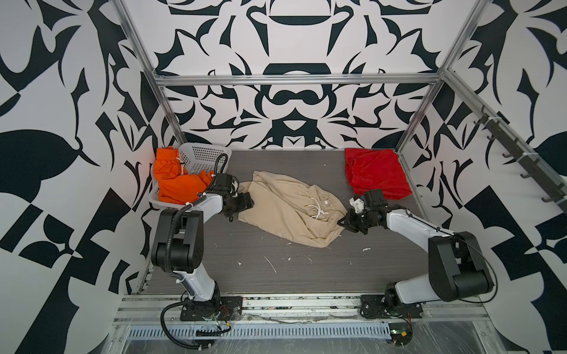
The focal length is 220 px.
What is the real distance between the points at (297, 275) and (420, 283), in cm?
40.9
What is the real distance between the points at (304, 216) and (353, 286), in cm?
30.5
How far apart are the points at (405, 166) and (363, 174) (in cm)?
31.6
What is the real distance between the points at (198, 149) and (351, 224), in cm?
80.8
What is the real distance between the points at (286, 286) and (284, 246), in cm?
14.6
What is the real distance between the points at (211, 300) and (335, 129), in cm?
94.1
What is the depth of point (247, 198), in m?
0.899
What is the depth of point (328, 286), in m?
0.807
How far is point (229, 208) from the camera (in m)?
0.827
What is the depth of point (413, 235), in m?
0.561
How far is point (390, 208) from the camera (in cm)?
67.9
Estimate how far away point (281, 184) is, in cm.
102.2
